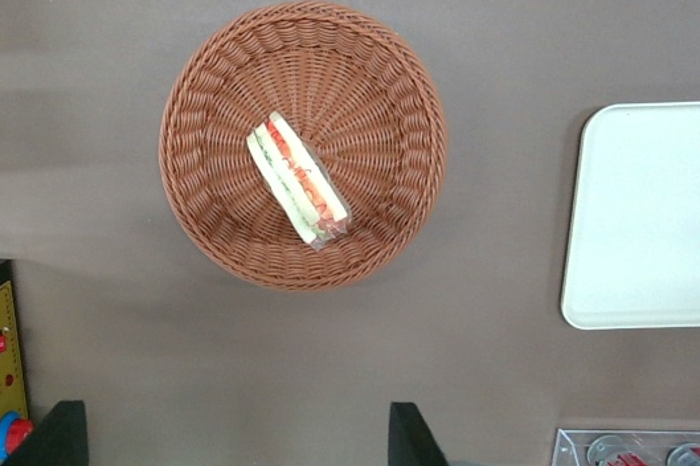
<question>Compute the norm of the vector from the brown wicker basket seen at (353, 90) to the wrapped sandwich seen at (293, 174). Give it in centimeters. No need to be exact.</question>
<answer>12</answer>
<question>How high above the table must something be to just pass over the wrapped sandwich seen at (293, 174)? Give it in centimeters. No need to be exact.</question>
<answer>13</answer>
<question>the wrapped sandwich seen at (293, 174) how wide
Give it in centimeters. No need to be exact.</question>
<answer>5</answer>
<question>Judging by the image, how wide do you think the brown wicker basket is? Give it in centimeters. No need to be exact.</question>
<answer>29</answer>
